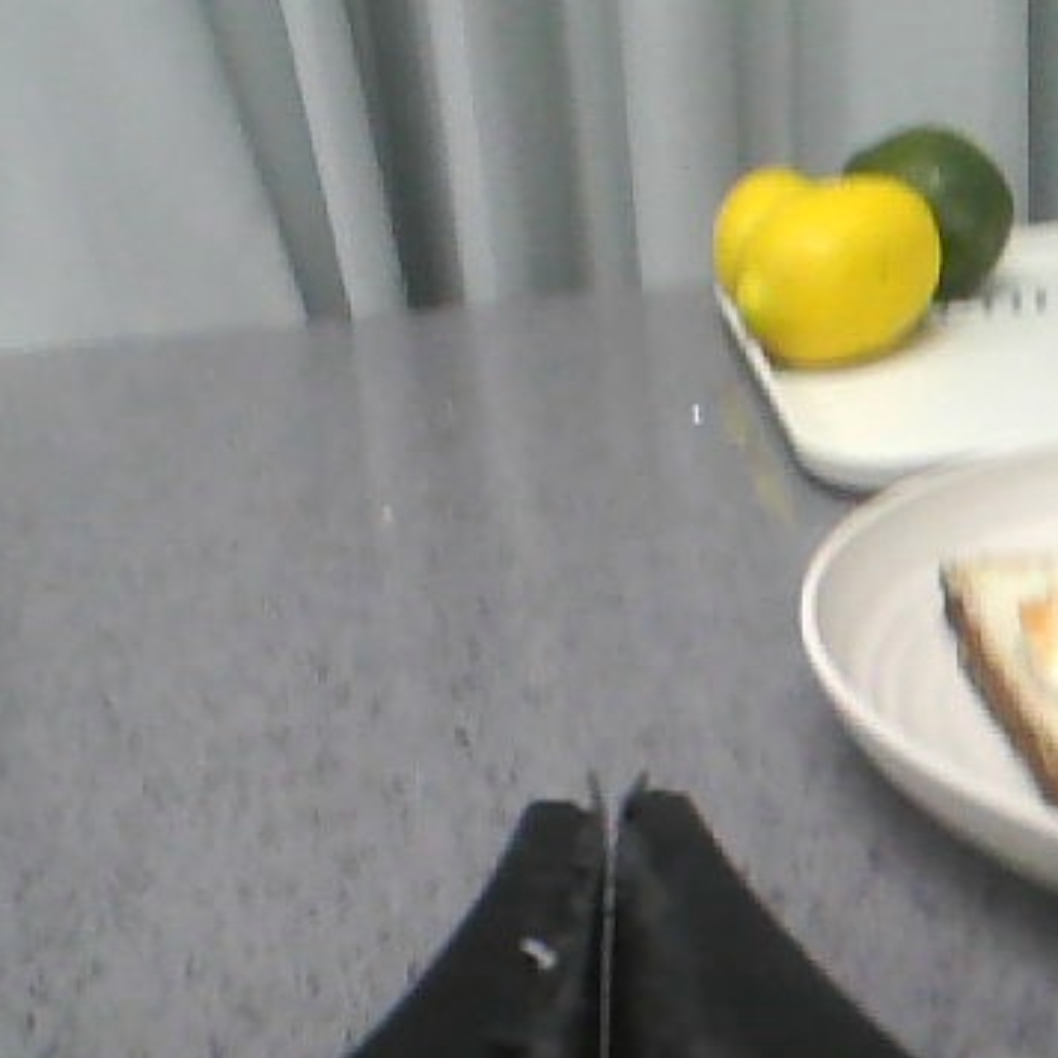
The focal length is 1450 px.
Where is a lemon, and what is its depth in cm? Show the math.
Location: (842, 260)
Edge pixels: (738, 270), (940, 270)
Size in pixels = 940 - 738 = 202 px
True size ≈ 7.3 cm
Depth = focal length · true size / size in pixels = 1450 · 7.3 / 202 = 52.4 cm
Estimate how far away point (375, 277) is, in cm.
68.1
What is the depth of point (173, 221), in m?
0.65
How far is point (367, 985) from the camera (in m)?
0.24
